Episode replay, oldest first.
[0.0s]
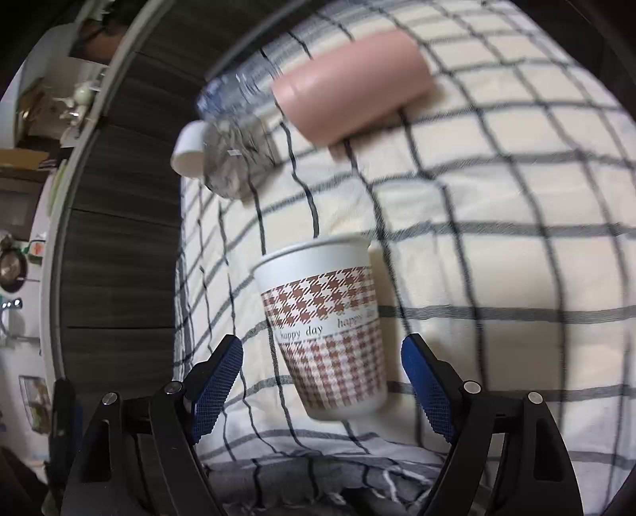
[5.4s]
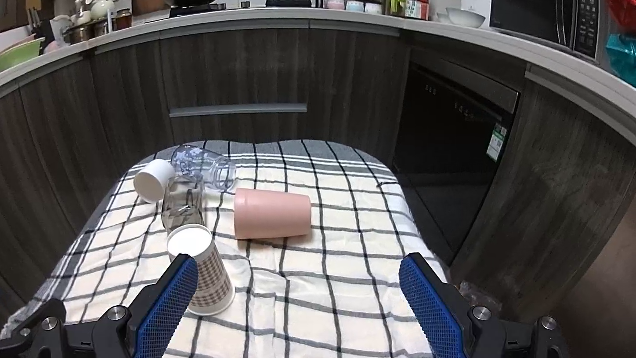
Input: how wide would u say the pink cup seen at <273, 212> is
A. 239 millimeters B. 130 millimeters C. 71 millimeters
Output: C
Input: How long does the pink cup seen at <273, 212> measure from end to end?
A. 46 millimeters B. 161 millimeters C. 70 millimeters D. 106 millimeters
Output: D
